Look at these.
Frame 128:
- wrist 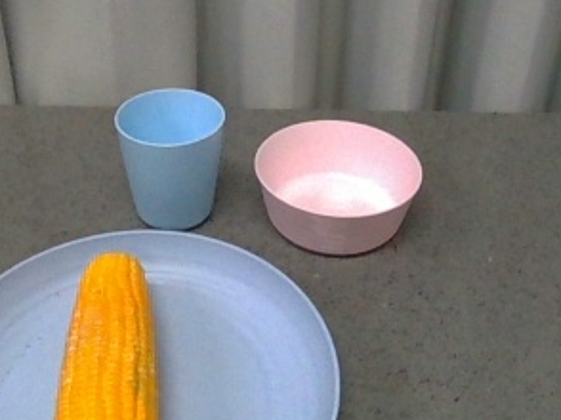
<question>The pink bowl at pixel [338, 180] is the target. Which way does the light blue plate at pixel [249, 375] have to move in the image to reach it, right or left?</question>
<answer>right</answer>
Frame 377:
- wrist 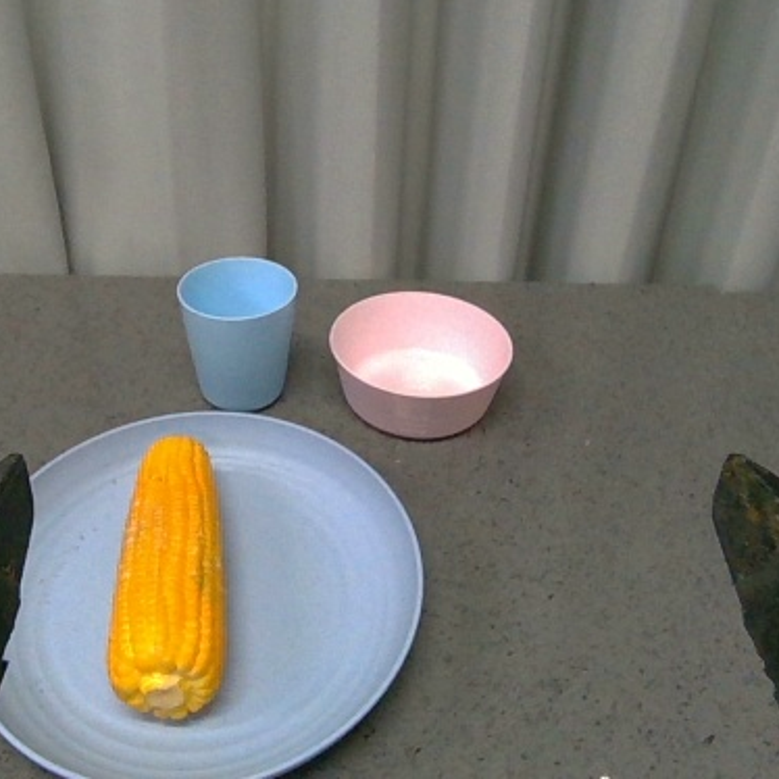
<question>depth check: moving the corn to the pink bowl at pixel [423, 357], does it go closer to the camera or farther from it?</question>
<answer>farther</answer>
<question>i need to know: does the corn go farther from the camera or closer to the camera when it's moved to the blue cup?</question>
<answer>farther</answer>
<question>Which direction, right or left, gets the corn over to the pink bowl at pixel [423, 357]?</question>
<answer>right</answer>
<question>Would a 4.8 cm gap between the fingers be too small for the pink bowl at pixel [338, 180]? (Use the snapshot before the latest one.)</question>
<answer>yes</answer>
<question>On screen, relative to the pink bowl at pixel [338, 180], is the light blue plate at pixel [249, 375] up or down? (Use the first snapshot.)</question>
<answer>down</answer>
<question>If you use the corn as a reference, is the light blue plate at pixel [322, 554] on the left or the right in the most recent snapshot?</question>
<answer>right</answer>
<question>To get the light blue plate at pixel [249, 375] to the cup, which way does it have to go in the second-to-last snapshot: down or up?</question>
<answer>up</answer>
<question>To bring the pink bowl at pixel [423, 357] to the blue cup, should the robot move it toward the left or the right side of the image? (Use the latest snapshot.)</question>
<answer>left</answer>
